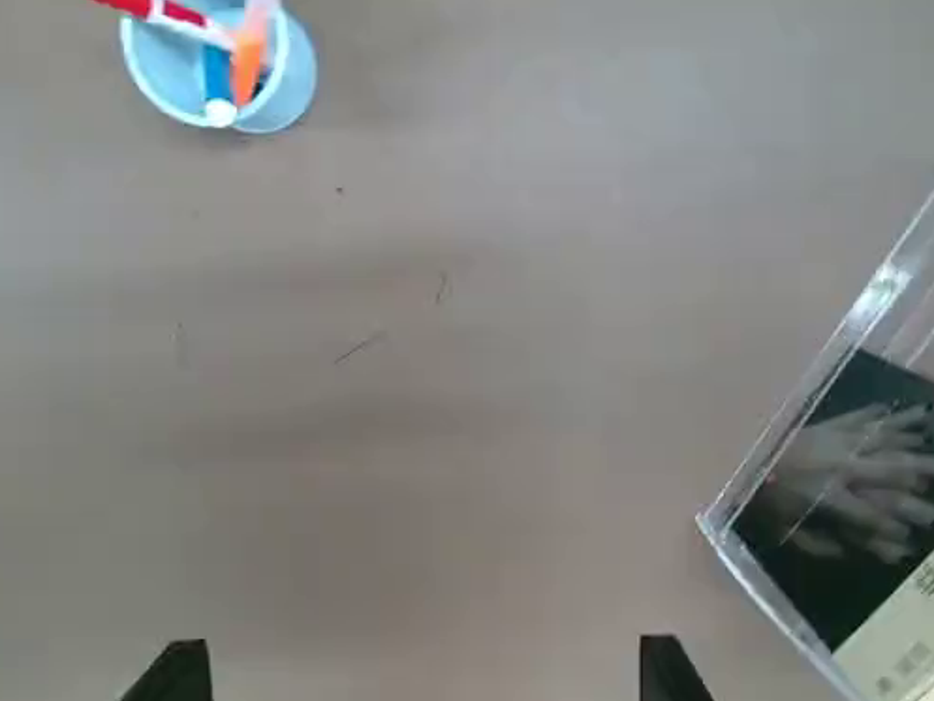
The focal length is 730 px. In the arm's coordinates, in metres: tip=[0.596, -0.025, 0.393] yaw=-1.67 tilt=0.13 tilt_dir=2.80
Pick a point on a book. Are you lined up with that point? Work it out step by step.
Book: at (906, 519)
Spot straight below the gripper: (479, 332)
Offset right in the image ≈ 0.250 m
Offset up in the image ≈ -0.088 m
Image right, in the arm's axes = (cos(yaw), sin(yaw)) = (cos(-1.67), sin(-1.67)) = (-0.099, -0.995)
Image up, in the arm's axes = (-sin(yaw), cos(yaw)) = (0.995, -0.099)
Move = offset right × image right + offset up × image up = 0.250 × (-0.099, -0.995) + (-0.088) × (0.995, -0.099) = (-0.112, -0.240) m
Goal = tip + move = (0.596, -0.025) + (-0.112, -0.240) = (0.484, -0.265) m
Distance to move = √((-0.112)² + (-0.240)²) = 0.265 m
Lined up (within 0.02 m)? 0.265 ≥ 0.02, so no
